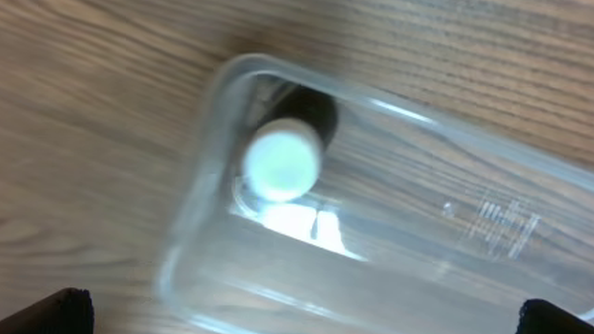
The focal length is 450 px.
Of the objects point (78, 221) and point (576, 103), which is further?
point (78, 221)

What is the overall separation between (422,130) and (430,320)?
14.7cm

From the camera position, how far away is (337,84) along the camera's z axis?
10.81 inches

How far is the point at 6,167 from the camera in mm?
301

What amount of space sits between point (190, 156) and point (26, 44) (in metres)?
0.121

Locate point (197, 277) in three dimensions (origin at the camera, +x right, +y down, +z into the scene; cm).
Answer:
(-7.2, 8.0, 32.5)

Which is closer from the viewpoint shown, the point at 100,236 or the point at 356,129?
the point at 356,129

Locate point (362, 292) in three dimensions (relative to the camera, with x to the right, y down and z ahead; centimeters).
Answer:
(4.7, 9.1, 32.4)

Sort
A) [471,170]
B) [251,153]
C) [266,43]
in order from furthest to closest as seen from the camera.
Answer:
[471,170]
[266,43]
[251,153]

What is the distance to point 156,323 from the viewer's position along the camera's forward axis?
0.340 meters

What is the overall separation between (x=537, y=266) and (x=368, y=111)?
0.545ft

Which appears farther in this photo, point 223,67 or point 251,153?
point 223,67

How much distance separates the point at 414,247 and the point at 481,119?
9.8cm

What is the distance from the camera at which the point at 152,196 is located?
0.999ft

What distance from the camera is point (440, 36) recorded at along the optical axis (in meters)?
0.263

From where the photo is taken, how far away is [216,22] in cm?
26.5

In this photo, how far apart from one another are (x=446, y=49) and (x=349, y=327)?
210 mm

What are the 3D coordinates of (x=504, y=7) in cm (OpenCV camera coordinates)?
(12.2, -9.4, 25.6)

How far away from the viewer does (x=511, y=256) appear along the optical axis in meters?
0.310

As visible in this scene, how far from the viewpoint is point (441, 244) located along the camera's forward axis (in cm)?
30.9

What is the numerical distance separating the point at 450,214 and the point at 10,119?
0.980 feet

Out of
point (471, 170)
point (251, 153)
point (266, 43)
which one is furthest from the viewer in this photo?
point (471, 170)

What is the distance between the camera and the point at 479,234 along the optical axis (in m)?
0.305
